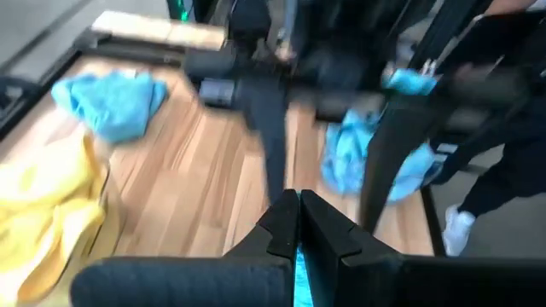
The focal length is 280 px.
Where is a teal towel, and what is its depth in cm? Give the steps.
Position in the image: (114, 101)
Edge pixels: (61, 107), (159, 107)
Size in the image = 159 - 61 = 98 px
Real size: about 17.7 cm
Depth = focal length * real size / size in the image = 280 * 17.7 / 98 = 50.6 cm
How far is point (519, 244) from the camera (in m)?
1.409
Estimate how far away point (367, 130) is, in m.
0.416
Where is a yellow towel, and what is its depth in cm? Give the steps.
Position in the image: (52, 182)
Edge pixels: (52, 144), (52, 286)
Size in the image = 286 - 144 = 142 px
Real size: about 15.5 cm
Depth = focal length * real size / size in the image = 280 * 15.5 / 142 = 30.6 cm
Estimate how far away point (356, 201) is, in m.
0.463
